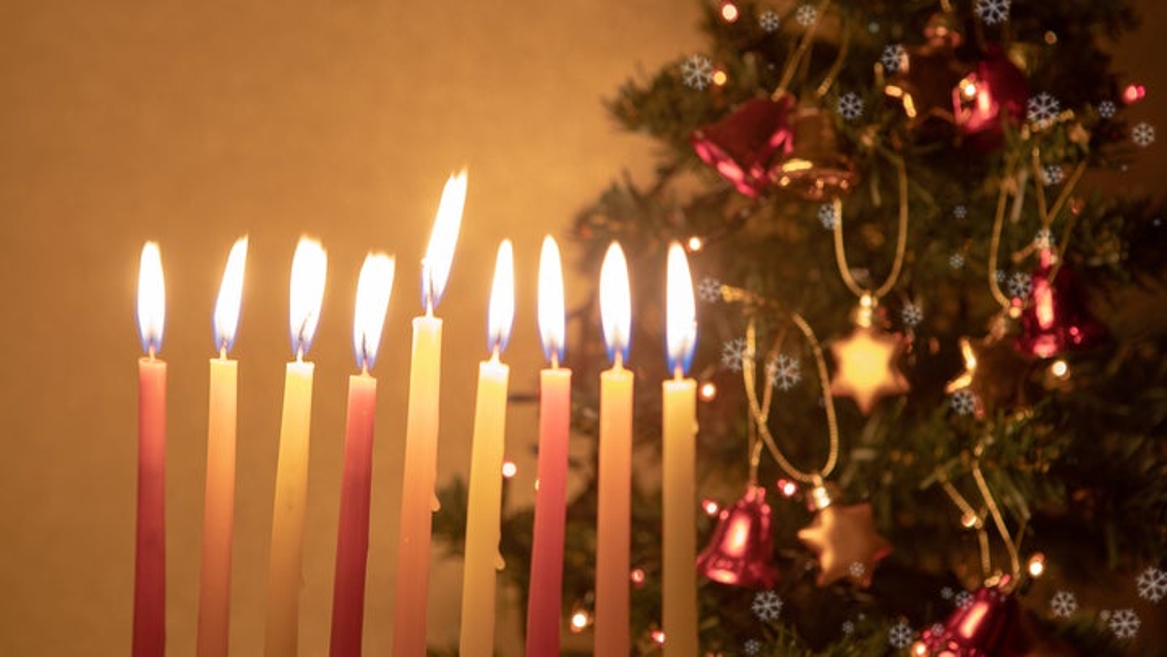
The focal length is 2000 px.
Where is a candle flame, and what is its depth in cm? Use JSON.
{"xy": [443, 240], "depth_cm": 56.2}
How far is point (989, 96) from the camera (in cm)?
78.1
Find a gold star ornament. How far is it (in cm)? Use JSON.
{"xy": [845, 544], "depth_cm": 79.0}
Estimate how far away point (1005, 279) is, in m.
0.846
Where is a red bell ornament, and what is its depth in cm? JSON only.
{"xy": [1057, 312], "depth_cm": 77.9}
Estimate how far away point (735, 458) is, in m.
0.860
